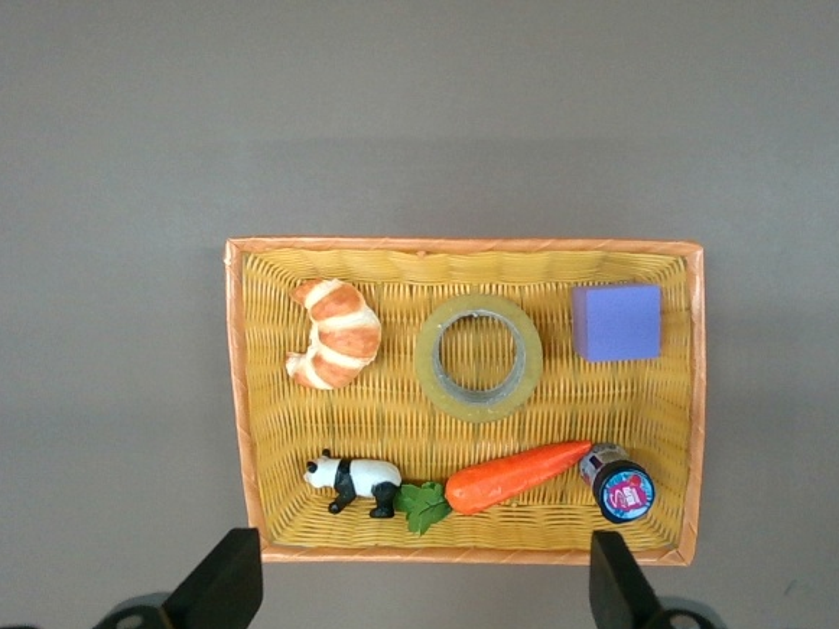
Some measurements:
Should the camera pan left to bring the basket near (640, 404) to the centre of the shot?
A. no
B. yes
A
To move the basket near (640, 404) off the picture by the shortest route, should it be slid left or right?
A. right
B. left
A
